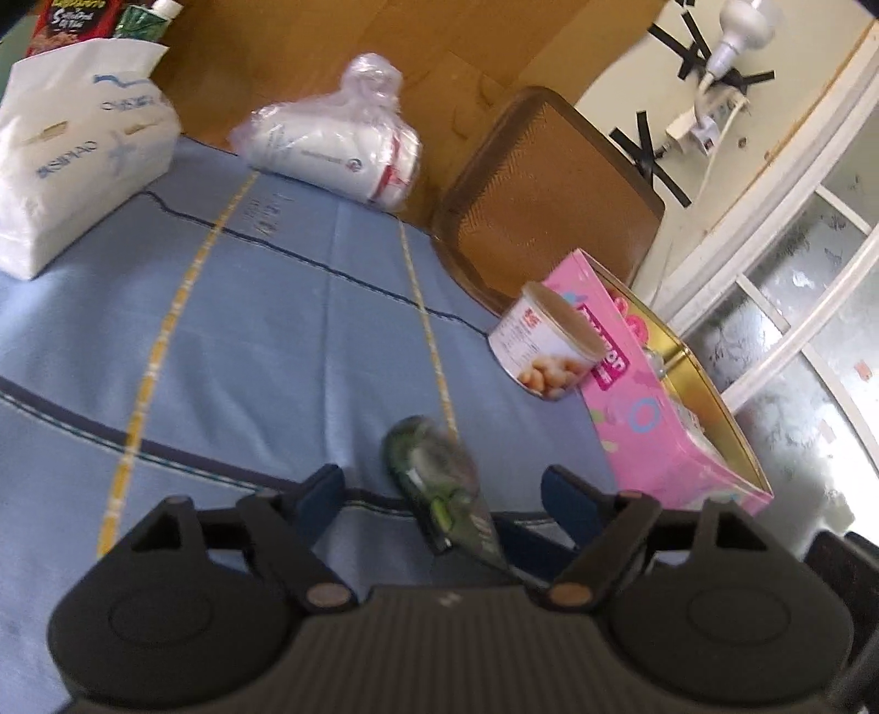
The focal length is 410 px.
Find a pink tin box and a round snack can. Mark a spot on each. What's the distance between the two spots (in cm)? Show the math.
Pink tin box: pixel (654, 457), depth ≈ 26.6 cm
Round snack can: pixel (541, 340), depth ≈ 27.7 cm
Gap across the image ≈ 11.9 cm
Depth gap = 27.7 − 26.6 = 1.1 cm
Total distance = √(gap across the image² + depth gap²) = √(11.9² + 1.1²) = 12.0 cm
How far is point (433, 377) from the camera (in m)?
0.238
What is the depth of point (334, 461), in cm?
15.9
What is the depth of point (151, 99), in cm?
15.8
